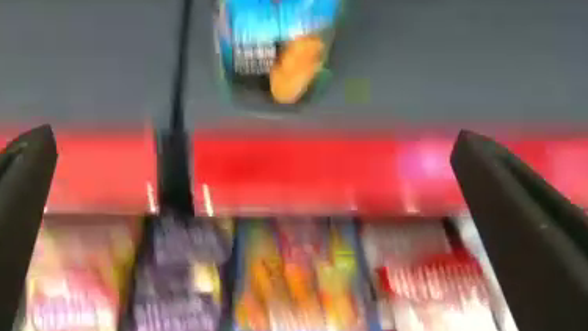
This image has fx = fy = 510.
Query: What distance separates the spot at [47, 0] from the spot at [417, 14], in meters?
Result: That's roughly 0.244 m.
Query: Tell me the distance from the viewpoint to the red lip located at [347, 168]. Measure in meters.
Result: Approximately 0.268 m.
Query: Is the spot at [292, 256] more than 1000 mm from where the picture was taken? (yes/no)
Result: no
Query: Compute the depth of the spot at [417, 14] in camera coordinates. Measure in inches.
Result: The depth is 13.8 in.
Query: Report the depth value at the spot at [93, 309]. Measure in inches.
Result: Roughly 22.1 in from the viewpoint.
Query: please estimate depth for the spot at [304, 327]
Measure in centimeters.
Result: Depth: 59.1 cm.
